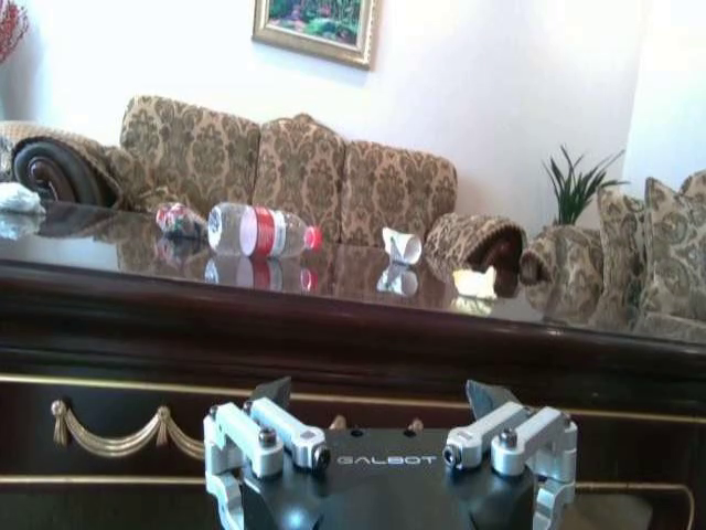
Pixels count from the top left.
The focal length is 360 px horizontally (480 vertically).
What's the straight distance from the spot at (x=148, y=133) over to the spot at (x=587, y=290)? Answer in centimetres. It's about 233.9 centimetres.
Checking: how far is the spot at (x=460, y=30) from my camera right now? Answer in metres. It's 2.657 metres away.
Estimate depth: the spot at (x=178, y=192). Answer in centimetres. 184.8 centimetres or so.
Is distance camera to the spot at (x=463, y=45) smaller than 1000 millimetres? no
